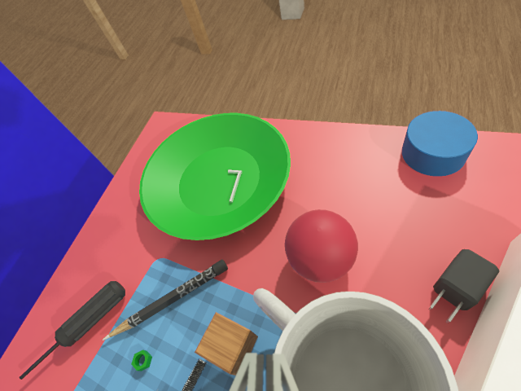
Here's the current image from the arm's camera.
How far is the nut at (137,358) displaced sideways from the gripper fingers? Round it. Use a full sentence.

The lateral shift required before the jaws line up with the nut at (137,358) is 10cm to the left.

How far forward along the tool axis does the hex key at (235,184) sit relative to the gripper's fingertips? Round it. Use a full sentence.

To be level with the hex key at (235,184), the gripper must still advance 22cm.

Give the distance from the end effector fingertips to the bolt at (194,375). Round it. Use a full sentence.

Right now, the bolt at (194,375) is 15cm from the gripper tips.

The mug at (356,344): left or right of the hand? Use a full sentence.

With the gripper as reference, the mug at (356,344) sits to the right.

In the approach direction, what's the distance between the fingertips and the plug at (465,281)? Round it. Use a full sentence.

Along the gripper's pointing direction, the plug at (465,281) lies ahead of the fingertips by 10cm.

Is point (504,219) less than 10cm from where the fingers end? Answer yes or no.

no

